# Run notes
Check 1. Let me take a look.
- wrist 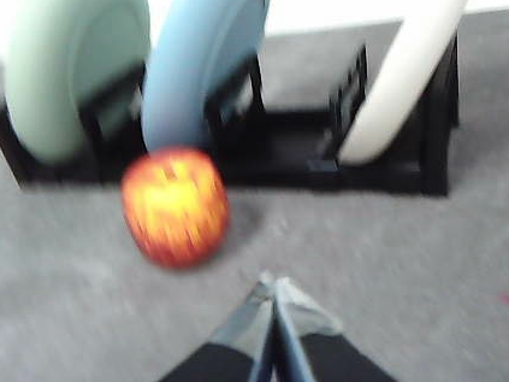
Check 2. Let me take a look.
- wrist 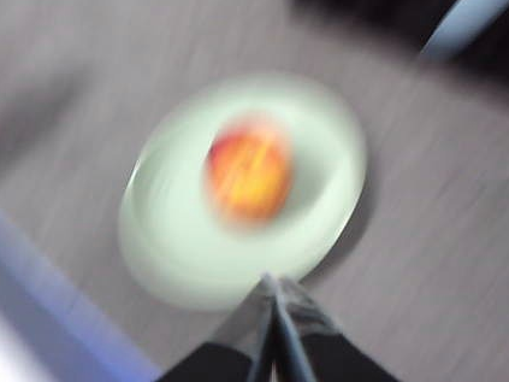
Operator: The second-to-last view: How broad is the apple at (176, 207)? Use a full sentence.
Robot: Side to side, the width of the apple at (176, 207) is about 6.7 centimeters.
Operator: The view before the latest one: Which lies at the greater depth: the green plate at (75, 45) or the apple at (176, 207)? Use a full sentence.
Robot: Of the green plate at (75, 45) and the apple at (176, 207), the one sitting further away is the green plate.
